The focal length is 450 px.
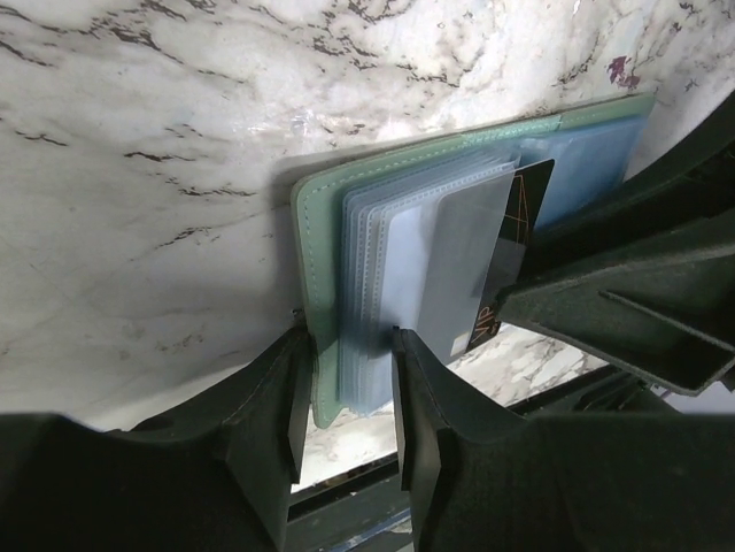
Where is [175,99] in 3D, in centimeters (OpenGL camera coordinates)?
(-4.0, 3.7, -9.0)

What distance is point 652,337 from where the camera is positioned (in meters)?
0.163

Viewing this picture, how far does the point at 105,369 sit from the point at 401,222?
8.7 centimetres

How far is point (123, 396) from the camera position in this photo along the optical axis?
0.126 metres

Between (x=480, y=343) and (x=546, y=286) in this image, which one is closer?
(x=546, y=286)

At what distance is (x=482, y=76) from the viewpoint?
0.130 meters

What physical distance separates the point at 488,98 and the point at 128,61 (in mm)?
98

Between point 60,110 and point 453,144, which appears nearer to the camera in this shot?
point 60,110

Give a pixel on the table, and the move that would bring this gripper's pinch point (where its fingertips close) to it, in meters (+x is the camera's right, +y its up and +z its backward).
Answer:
(172, 115), offset (-0.034, 0.053, 0.058)

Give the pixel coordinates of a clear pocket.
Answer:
(442,265)

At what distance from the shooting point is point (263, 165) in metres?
0.109

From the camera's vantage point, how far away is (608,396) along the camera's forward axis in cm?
43.6

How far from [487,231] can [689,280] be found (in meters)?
0.069

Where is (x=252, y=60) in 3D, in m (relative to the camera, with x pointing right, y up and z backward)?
(-0.025, 0.046, -0.094)

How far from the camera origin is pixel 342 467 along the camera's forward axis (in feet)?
0.748

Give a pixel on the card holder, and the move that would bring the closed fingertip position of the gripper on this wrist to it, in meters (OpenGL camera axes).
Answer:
(310, 230), offset (-0.010, 0.033, 0.028)

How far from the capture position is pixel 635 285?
150mm

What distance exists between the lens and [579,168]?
0.568 ft

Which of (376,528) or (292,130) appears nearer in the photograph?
(292,130)
